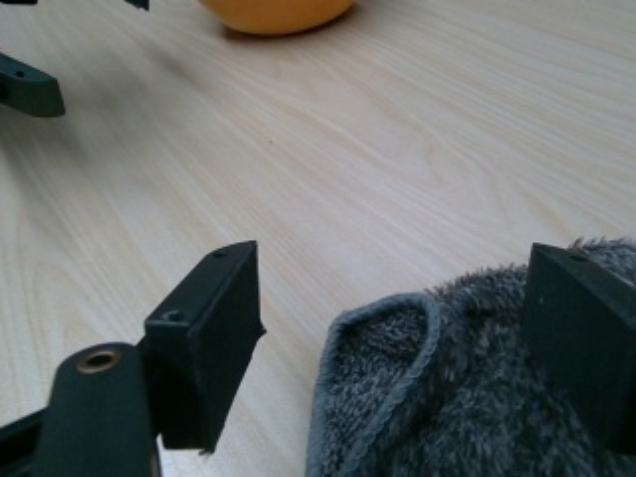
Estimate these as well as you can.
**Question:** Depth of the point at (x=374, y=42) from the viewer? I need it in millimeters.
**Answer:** Approx. 305 mm

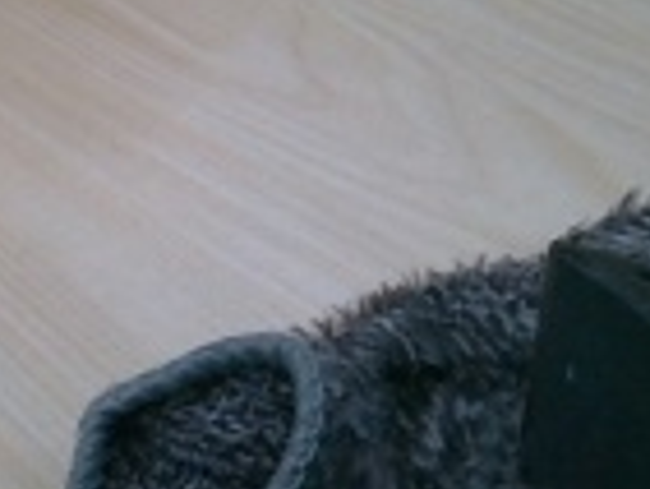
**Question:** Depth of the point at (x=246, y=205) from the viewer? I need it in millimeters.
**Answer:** Approx. 197 mm

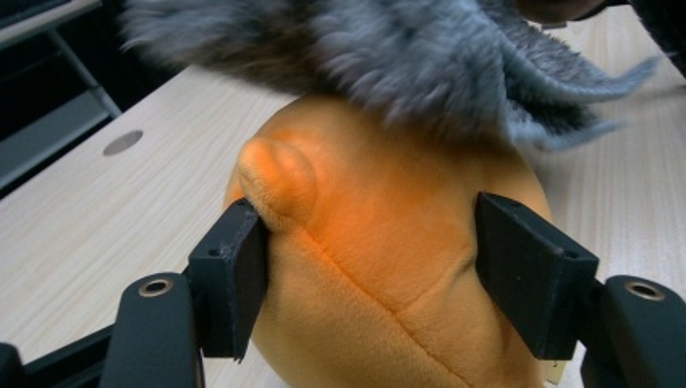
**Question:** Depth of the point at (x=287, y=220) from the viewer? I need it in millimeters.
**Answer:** Approx. 80 mm

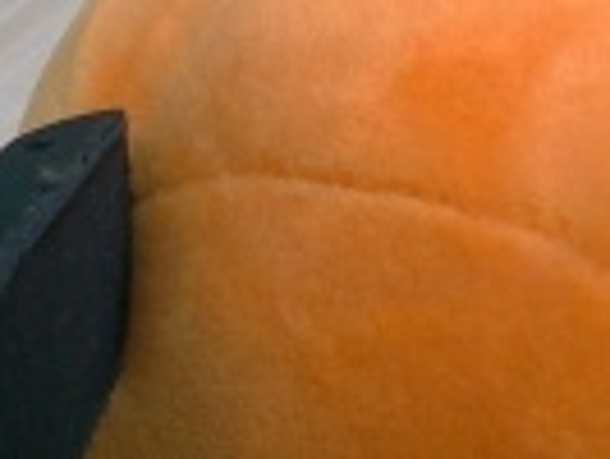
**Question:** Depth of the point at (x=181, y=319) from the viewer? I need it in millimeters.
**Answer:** Approx. 88 mm

